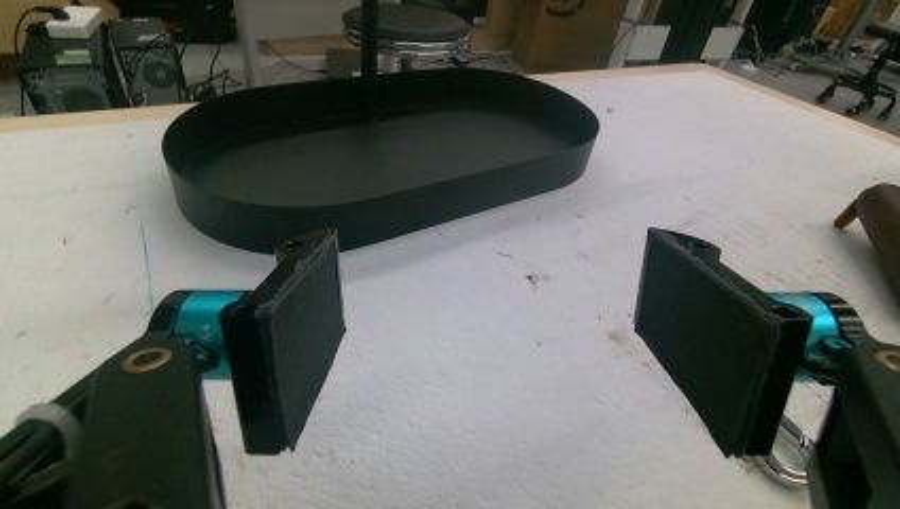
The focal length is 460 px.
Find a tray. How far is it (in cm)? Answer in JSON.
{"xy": [378, 149], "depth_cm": 33.1}
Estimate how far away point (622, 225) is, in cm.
29.2
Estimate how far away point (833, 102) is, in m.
2.847
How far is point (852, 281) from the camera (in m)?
0.275
